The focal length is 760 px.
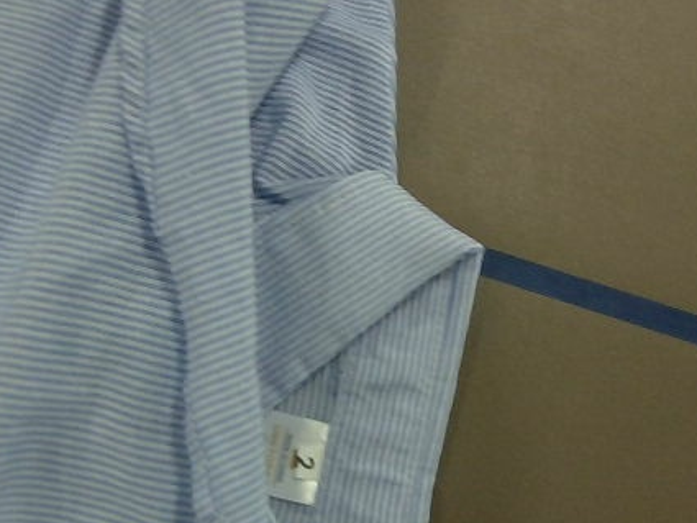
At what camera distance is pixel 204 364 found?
22.5 centimetres

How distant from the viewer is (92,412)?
0.218 meters

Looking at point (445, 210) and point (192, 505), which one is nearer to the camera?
point (192, 505)

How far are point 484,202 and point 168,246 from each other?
0.348ft

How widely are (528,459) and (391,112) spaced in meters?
0.124

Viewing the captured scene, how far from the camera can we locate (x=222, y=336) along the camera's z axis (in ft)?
0.742

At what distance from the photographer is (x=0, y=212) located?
0.236 m

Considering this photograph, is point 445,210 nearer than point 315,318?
No

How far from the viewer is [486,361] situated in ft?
0.817

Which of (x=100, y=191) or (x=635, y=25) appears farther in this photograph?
(x=635, y=25)

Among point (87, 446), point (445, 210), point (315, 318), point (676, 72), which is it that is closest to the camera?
point (87, 446)

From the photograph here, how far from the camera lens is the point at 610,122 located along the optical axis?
0.271 metres

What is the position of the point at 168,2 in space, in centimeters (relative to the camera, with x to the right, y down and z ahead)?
(-5.9, -8.4, 25.3)

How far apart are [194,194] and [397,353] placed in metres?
0.081

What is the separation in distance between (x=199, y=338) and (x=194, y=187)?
0.047 metres

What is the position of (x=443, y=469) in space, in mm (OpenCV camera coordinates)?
(31, 67, 241)

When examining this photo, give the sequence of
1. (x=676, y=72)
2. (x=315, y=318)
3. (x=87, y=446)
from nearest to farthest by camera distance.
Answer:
(x=87, y=446)
(x=315, y=318)
(x=676, y=72)

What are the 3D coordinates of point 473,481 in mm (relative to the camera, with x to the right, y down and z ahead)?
(40, 71, 241)

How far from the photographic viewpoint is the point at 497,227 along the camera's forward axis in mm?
258

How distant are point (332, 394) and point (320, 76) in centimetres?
10.6

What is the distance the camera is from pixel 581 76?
0.272 meters

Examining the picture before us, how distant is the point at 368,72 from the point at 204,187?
2.72 inches

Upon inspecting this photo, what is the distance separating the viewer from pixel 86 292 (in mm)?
231
